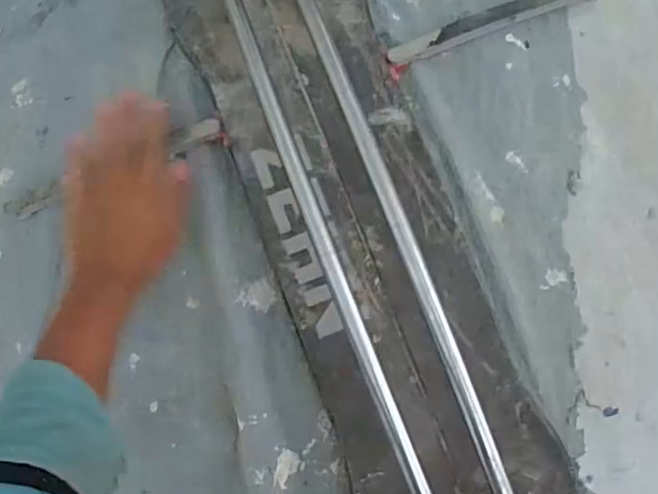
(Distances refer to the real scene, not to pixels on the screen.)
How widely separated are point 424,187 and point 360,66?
12.4 cm

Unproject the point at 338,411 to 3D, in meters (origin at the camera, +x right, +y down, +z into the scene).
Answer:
(0.007, 0.134, 0.468)

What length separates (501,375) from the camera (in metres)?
0.447

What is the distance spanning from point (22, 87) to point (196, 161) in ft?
0.836

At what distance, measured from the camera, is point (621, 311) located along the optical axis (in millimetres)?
471

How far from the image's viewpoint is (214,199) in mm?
516

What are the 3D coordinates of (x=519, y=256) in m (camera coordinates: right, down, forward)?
(0.164, 0.005, 0.488)

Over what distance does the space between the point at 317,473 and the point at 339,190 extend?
24.0cm

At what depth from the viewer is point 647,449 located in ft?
1.474

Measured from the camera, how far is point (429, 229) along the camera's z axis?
1.542ft

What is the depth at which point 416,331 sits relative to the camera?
0.461 m

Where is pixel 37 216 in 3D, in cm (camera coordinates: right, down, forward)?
(-29.8, -4.3, 55.0)

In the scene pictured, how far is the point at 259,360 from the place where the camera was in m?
0.487

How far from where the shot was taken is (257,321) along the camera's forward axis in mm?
494

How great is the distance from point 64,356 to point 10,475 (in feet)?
0.372

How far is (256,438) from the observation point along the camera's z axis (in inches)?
18.31
